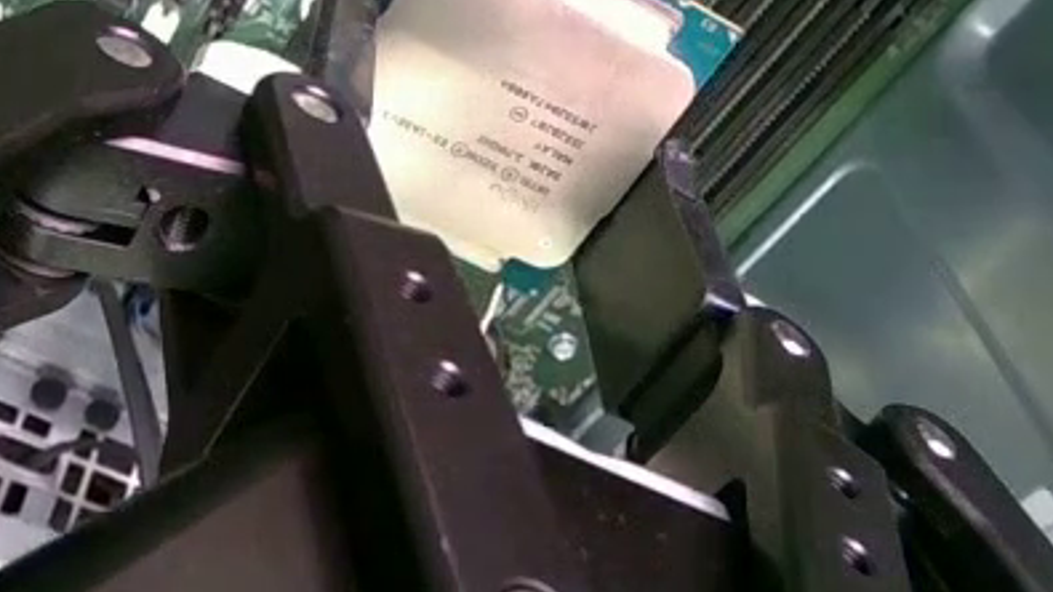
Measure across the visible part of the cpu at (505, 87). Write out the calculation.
True size ~ 4.3 cm
Edge pixels: (379, 16), (644, 166)
Size in the image = sqrt((644 - 379)**2 + (166 - 16)**2) = 305 px
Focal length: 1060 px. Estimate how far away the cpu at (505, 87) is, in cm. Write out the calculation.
Depth = focal length * true size / size in the image = 1060 * 4.3 / 305 = 14.9 cm
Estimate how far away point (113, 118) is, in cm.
9.8
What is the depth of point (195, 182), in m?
0.10
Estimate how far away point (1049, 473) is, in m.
0.17
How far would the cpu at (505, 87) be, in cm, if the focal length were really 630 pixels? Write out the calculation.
Depth = focal length * true size / size in the image = 630 * 4.3 / 305 = 8.9 cm
